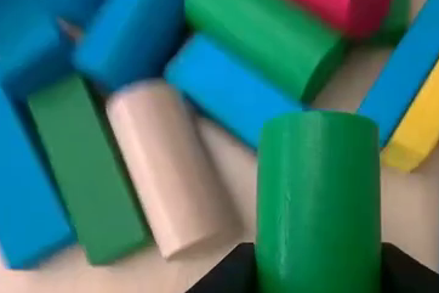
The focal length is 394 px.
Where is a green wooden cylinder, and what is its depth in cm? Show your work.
Pixel: (318, 252)
Opposite edges: (255, 256), (381, 254)
Size in pixels = sqrt((381 - 255)**2 + (256 - 254)**2) = 126 px
Real size ~ 2.9 cm
Depth = focal length * real size / size in pixels = 394 * 2.9 / 126 = 9.1 cm
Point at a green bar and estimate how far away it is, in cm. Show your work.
Pixel: (87, 167)
Opposite edges: (57, 83), (122, 257)
Size in pixels = sqrt((122 - 57)**2 + (257 - 83)**2) = 186 px
Real size ~ 7.6 cm
Depth = focal length * real size / size in pixels = 394 * 7.6 / 186 = 16.1 cm
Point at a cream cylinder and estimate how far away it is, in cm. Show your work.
Pixel: (166, 167)
Opposite edges: (133, 183), (209, 153)
Size in pixels = sqrt((209 - 133)**2 + (183 - 153)**2) = 82 px
Real size ~ 2.9 cm
Depth = focal length * real size / size in pixels = 394 * 2.9 / 82 = 13.9 cm
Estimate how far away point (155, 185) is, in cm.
13.7
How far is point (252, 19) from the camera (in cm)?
14.7
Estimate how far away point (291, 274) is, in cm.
8.4
